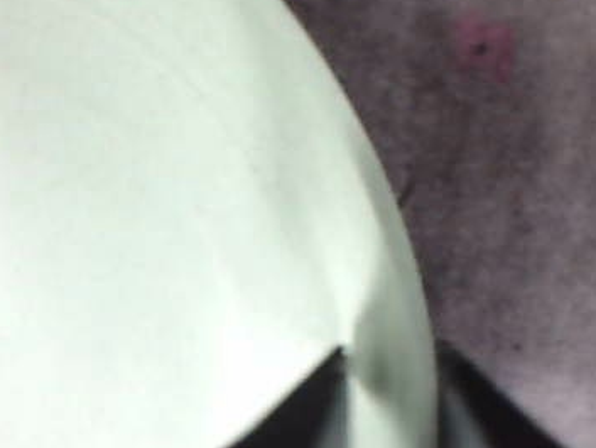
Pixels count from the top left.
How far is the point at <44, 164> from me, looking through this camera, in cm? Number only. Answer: 15.0
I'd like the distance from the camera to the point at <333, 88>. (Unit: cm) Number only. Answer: 11.8
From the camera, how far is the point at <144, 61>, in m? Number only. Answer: 0.135
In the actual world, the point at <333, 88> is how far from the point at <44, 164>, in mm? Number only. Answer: 62
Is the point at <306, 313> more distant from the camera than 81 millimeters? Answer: Yes
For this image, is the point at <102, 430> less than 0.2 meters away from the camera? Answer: Yes
